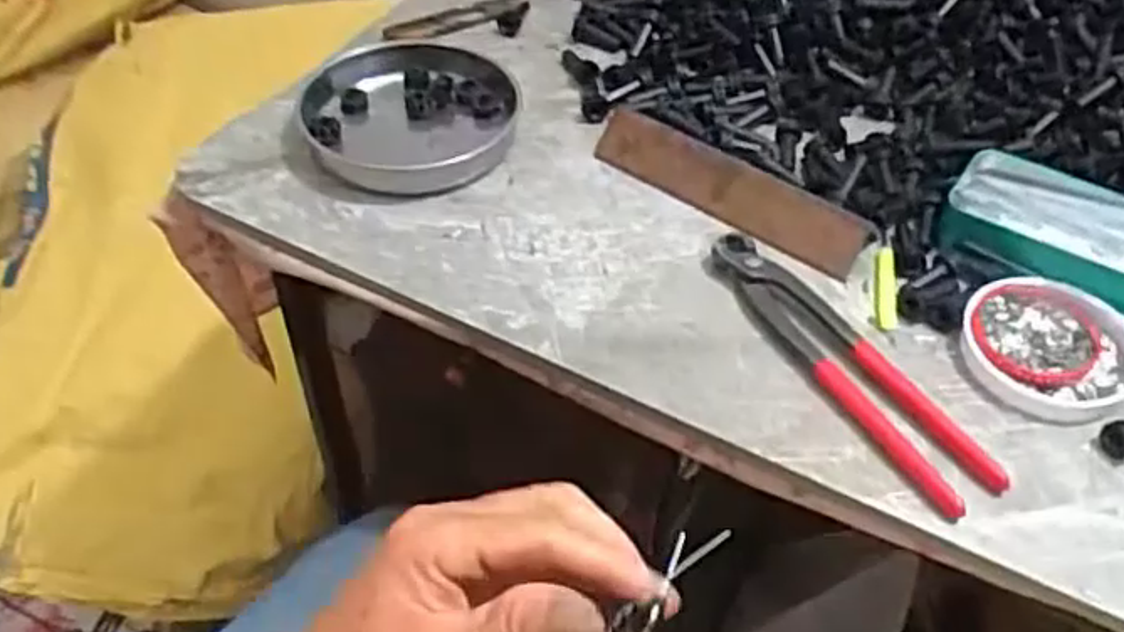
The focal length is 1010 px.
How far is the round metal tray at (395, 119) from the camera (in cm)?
66.0
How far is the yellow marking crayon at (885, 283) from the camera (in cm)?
57.1
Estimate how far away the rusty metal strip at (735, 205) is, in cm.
61.9
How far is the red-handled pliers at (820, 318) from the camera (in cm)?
52.9
